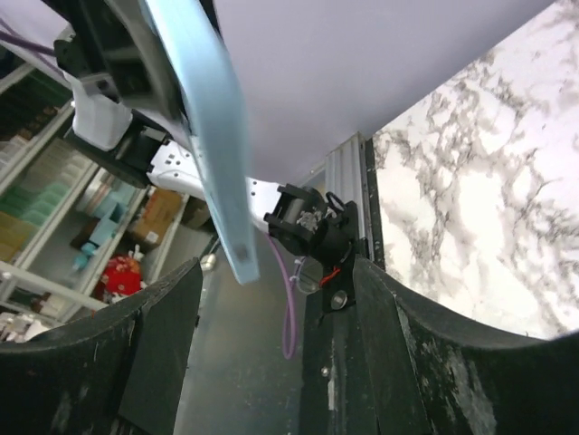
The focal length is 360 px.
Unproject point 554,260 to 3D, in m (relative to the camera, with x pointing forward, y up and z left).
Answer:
(0.334, -0.039, -0.250)

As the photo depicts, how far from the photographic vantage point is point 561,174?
37.2cm

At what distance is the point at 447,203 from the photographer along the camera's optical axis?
0.471 meters

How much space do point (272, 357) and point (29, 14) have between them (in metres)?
0.718

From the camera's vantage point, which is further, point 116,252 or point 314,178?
point 116,252

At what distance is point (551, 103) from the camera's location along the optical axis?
1.391 feet

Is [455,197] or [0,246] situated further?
[0,246]

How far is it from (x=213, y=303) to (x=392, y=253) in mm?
514

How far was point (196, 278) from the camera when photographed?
14.2 centimetres

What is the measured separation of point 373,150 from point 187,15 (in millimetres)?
616

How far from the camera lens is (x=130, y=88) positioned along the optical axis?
0.175m

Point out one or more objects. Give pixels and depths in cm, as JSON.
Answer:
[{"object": "case", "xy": [206, 127], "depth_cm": 8.8}]

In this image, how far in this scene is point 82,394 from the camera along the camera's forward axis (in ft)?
0.209

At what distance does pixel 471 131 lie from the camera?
0.502m

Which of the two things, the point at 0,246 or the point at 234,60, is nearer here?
the point at 234,60

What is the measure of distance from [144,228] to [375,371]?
7.779ft

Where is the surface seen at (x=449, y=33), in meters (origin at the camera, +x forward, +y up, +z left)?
(0.583, 0.307, -0.261)

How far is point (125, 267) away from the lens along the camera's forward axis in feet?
6.625
